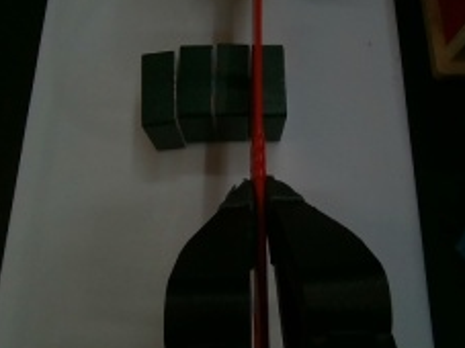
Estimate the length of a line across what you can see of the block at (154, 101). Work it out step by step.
Actual size ≈ 1.8 cm
Opposite edges: (141, 103), (172, 100)
Size in the image = √((172 − 141)² + (103 − 100)²) = 31 px
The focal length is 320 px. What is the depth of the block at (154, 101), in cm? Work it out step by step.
Depth = focal length × actual size ÷ size in the image = 320 × 1.8 ÷ 31 = 18.6 cm
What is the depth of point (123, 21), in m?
0.25
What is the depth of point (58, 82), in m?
0.24
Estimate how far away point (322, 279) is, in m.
0.07
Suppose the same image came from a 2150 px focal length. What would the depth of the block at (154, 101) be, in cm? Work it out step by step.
Depth = focal length × actual size ÷ size in the image = 2150 × 1.8 ÷ 31 = 124.8 cm
